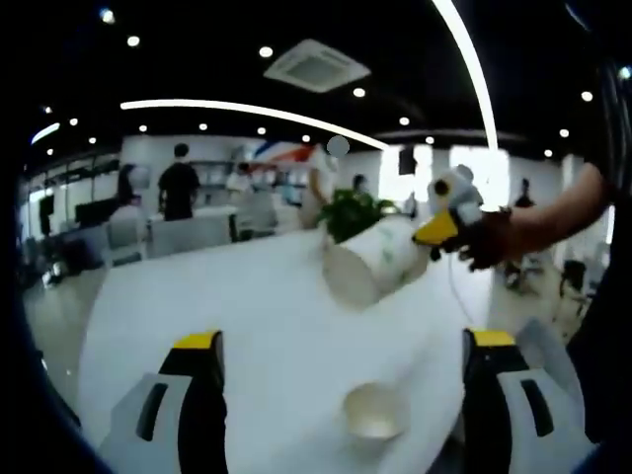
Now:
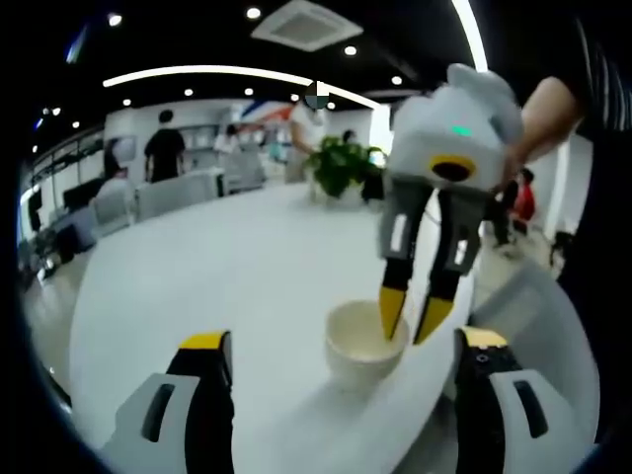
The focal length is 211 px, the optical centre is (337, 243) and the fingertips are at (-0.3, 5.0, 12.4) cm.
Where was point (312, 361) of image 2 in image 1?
[317, 409]
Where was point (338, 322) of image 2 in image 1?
[350, 400]
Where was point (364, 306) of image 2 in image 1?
[376, 385]
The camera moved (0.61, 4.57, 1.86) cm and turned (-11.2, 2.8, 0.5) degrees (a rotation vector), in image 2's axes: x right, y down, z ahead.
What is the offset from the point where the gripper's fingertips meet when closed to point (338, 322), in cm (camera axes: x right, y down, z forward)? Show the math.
Match in image 1: (350, 400)
Lens distortion: too large to triangulate
Estimated depth ≈ 19.4 cm
Right of the camera ≈ 0.1 cm
Down from the camera ≈ 7.6 cm
From the fingertips = (right, down, depth) - fingertips = (0.1, 7.6, 19.4) - (-0.3, 5.0, 12.4) = (0.4, 2.6, 7.0) cm
Between the fingers? no
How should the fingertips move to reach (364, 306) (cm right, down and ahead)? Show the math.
Match in image 1: (376, 385)
Lens distortion: too large to triangulate
Estimated depth ≈ 20.5 cm
Right of the camera ≈ 2.8 cm
Down from the camera ≈ 6.4 cm
From the fingertips = (right, down, depth) - fingertips = (2.8, 6.4, 20.5) - (-0.3, 5.0, 12.4) = (3.1, 1.4, 8.1) cm
Between the fingers? no
